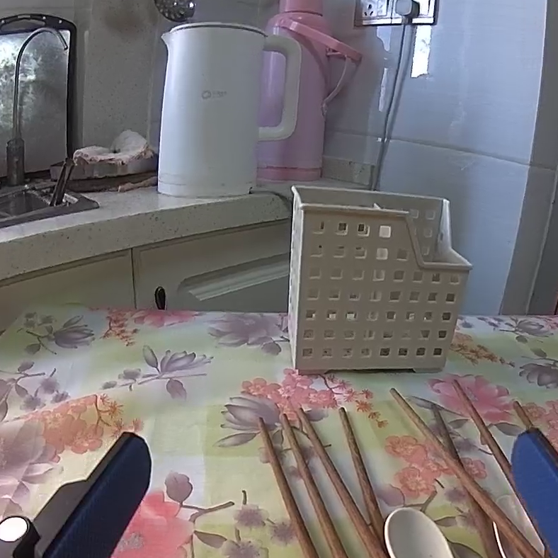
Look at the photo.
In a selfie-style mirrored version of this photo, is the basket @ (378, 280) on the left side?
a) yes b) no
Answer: a) yes
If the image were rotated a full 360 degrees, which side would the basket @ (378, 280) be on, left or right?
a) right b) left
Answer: a) right
